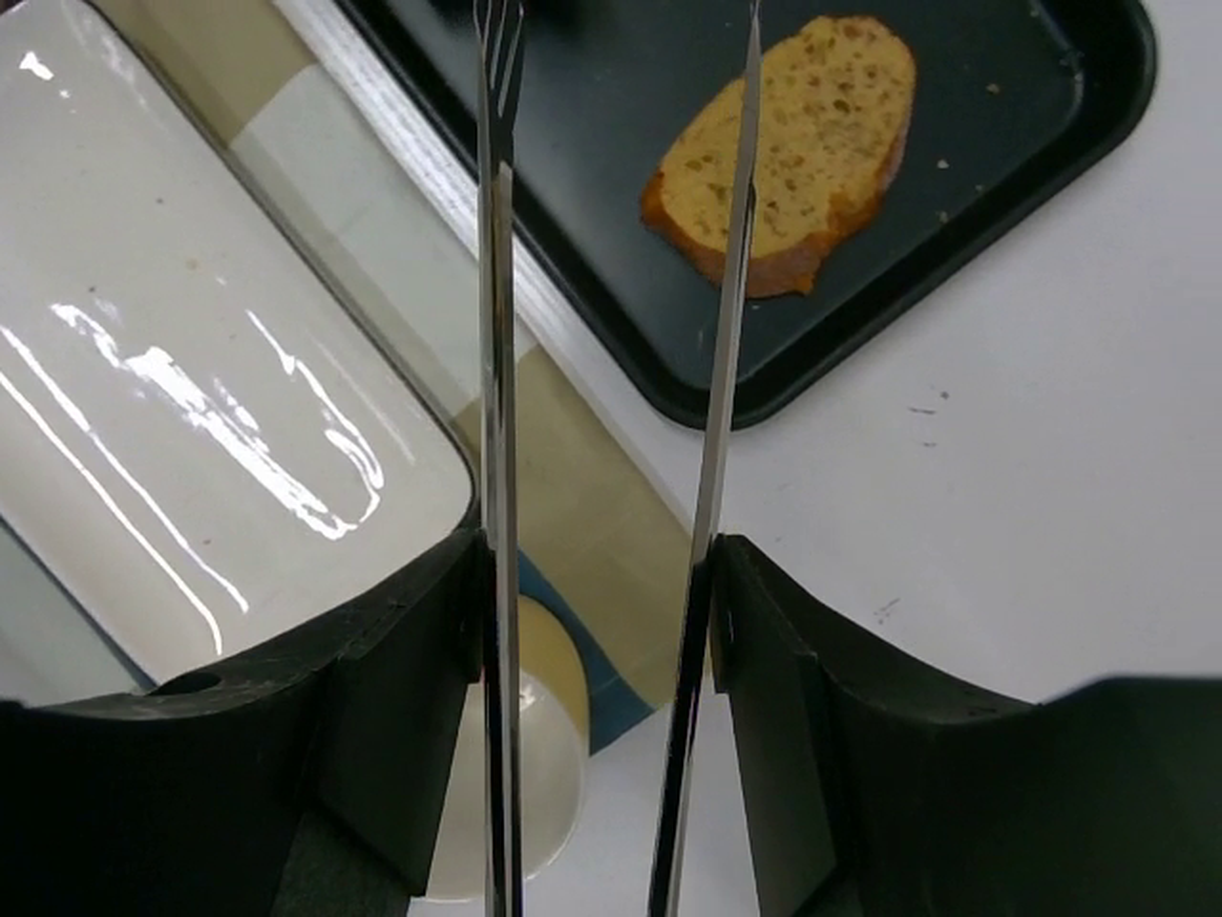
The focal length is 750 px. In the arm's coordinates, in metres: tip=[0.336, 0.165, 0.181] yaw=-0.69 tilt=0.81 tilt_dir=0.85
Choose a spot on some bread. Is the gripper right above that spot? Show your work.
Bread: at (837, 86)
Going straight down, the gripper lands at: (605, 475)
Gap right in the image ~ 0.088 m
Gap up in the image ~ 0.149 m
Image right, in the arm's axes = (cos(yaw), sin(yaw)) = (cos(-0.69), sin(-0.69)) = (0.771, -0.637)
Image up, in the arm's axes = (-sin(yaw), cos(yaw)) = (0.637, 0.771)
Move = gap right * image right + gap up * image up = 0.088 * (0.771, -0.637) + 0.149 * (0.637, 0.771) = (0.163, 0.059) m
New position = tip + move = (0.336, 0.165) + (0.163, 0.059) = (0.499, 0.224) m
Length of the move = sqrt(0.163**2 + 0.059**2) = 0.173 m
Lined up (within 0.02 m)? 0.173 >= 0.02, so no
